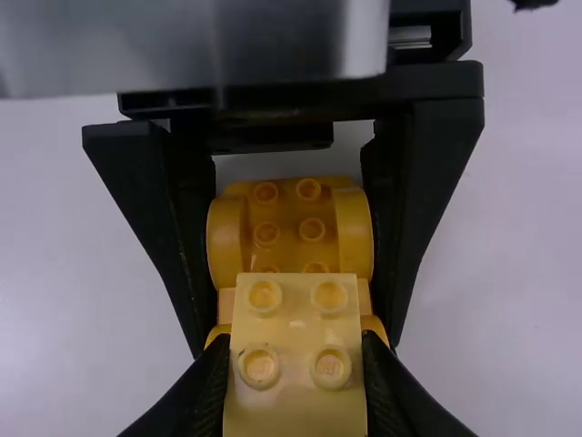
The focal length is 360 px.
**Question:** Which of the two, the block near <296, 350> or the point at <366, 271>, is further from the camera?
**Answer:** The point at <366, 271> is farther.

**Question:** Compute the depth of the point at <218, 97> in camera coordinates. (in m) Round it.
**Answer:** It's about 0.09 metres away.

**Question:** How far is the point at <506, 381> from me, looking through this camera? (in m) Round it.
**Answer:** About 0.12 metres.

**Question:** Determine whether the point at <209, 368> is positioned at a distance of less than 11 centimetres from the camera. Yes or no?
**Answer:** Yes.

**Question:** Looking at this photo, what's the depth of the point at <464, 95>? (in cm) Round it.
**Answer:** I'd say 9 centimetres.

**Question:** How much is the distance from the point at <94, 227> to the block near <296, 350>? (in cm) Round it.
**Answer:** Somewhere around 12 centimetres.

